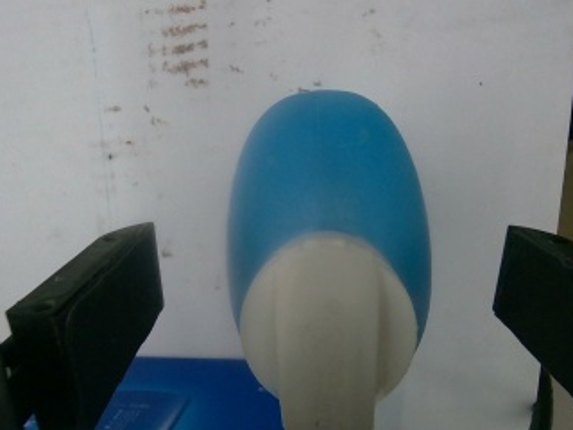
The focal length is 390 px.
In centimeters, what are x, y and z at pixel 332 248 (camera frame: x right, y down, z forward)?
(0.8, 0.6, 7.2)

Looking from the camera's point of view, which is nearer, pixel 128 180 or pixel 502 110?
pixel 502 110

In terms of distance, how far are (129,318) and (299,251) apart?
0.127 ft

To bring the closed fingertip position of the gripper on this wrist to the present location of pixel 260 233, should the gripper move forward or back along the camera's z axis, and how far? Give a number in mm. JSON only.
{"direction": "back", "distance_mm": 24}

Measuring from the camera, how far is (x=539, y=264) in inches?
3.15

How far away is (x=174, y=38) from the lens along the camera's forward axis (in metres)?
0.246

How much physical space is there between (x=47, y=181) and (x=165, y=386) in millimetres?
163

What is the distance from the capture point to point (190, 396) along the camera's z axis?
0.238 meters

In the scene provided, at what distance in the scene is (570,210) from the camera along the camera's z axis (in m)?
0.356

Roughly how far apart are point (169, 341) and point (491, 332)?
0.226 metres

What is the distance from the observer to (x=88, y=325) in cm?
6.5

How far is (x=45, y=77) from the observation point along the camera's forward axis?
0.259 metres

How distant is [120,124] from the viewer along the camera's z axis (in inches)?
10.20

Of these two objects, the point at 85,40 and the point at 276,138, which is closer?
the point at 276,138

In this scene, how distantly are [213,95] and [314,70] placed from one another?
6.6cm

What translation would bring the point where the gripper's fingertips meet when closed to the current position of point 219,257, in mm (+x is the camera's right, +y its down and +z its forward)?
(-57, 22, 156)

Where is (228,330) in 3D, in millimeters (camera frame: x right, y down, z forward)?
(-42, 83, 277)

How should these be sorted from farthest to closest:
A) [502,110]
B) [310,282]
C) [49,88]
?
[49,88], [502,110], [310,282]

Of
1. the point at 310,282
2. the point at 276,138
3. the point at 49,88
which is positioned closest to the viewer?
the point at 310,282

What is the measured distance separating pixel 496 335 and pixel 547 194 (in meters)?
0.099

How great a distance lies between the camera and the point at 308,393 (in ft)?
0.214

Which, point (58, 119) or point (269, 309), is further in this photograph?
point (58, 119)

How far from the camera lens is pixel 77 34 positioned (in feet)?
0.825

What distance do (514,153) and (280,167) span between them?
205 millimetres

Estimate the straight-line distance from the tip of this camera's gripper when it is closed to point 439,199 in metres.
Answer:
0.162

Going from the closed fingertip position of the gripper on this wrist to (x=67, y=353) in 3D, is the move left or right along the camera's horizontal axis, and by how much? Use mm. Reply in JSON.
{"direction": "left", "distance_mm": 45}

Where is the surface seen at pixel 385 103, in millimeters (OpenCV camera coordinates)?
(62, -70, 241)
